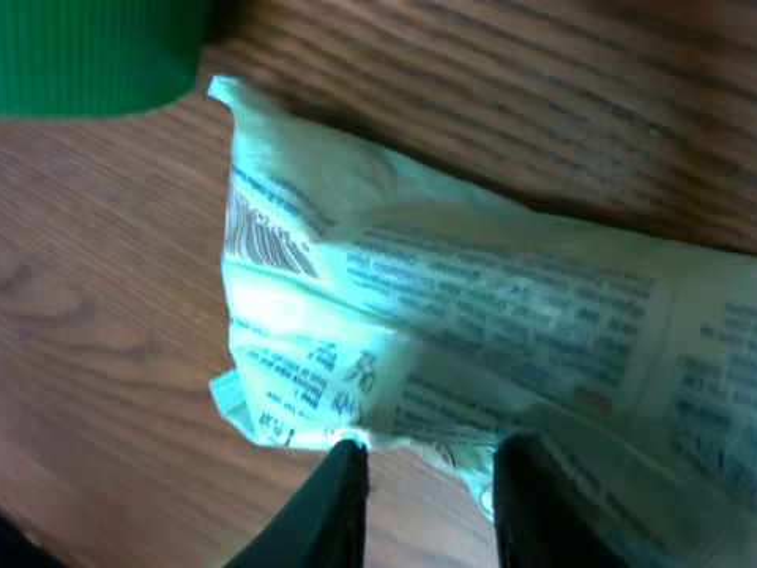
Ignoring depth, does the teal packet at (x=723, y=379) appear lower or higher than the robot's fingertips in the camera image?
In the camera image, the teal packet at (x=723, y=379) appears higher than the robot's fingertips.
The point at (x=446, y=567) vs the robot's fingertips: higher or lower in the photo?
In the photo, the point at (x=446, y=567) appears lower than the robot's fingertips.
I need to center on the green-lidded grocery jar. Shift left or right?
Left, that's it.
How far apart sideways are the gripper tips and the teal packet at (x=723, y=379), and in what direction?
From here, 4.3 centimetres to the right.
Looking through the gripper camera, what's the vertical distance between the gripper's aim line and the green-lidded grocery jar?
7.0 centimetres up in the tool frame.
